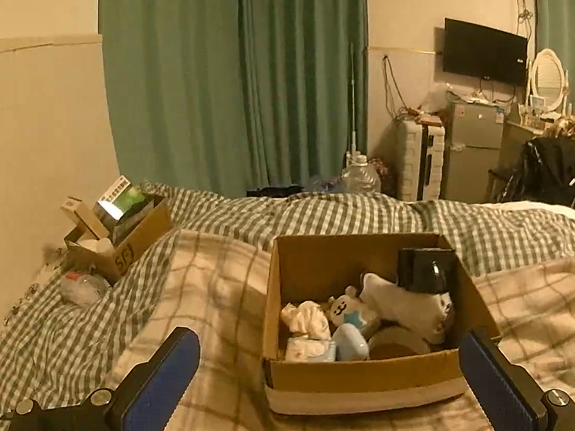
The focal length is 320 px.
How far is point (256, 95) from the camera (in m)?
2.141
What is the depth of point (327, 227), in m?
0.544
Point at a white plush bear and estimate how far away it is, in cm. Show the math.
Location: (345, 310)
Edges: (337, 298), (371, 335)
Apparent size = √((371 − 337)² + (335 − 298)²) = 50 px
True size ≈ 6.1 cm
Distance = focal length × true size ÷ apparent size = 320 × 6.1 ÷ 50 = 39.0 cm
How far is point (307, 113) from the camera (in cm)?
226.7
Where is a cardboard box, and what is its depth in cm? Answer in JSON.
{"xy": [111, 266], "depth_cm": 46.7}
